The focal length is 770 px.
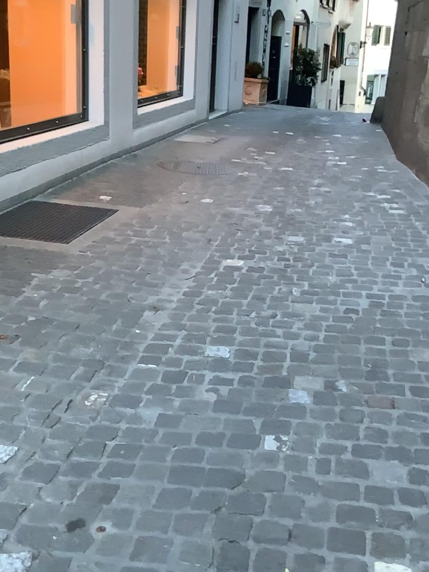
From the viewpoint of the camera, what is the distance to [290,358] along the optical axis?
2.99 m

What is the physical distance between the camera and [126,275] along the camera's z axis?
153 inches

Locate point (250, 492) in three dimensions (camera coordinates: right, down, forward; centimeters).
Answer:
(10, 57, 214)

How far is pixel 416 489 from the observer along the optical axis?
2.15 meters

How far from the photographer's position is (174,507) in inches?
82.0

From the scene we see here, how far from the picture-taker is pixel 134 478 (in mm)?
2218

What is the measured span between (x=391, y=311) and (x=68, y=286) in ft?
4.98

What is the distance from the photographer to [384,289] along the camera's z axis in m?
3.74

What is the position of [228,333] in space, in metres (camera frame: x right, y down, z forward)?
(0.06, 0.20, 3.22)

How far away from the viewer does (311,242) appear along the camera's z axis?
4.53 meters

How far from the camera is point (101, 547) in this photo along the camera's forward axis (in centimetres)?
192

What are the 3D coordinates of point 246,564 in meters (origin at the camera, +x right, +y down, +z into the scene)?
(0.08, 0.66, 1.85)

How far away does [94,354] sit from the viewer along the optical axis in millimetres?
2991
